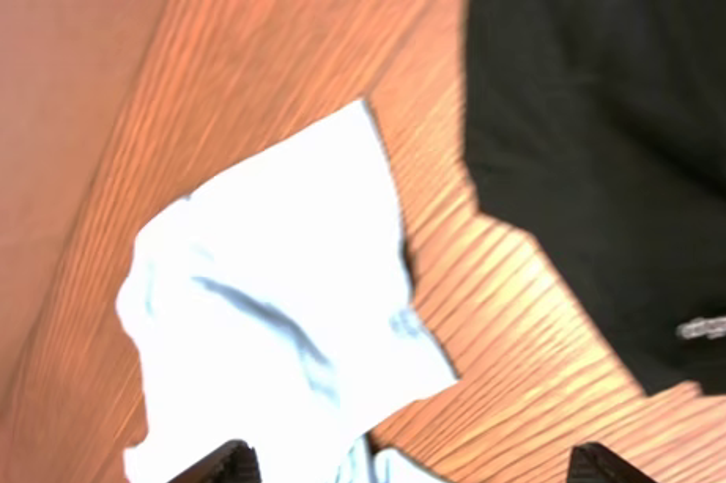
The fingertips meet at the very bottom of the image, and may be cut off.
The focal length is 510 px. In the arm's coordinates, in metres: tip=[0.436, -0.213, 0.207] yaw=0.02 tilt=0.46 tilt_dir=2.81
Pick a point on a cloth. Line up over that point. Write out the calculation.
Cloth: at (693, 128)
Spot straight below the gripper: (575, 253)
Gap right in the image ≈ 0.048 m
Gap up in the image ≈ 0.064 m
Image right, in the arm's axes = (cos(yaw), sin(yaw)) = (cos(0.02), sin(0.02)) = (1.000, 0.020)
Image up, in the arm's axes = (-sin(yaw), cos(yaw)) = (-0.020, 1.000)
Move = gap right × image right + gap up × image up = 0.048 × (1.000, 0.020) + 0.064 × (-0.020, 1.000) = (0.047, 0.065) m
Goal = tip + move = (0.436, -0.213) + (0.047, 0.065) = (0.483, -0.148) m
Distance to move = √(0.047² + 0.065²) = 0.080 m
Lined up before moving (within 0.02 m)? 0.080 ≥ 0.02, so no
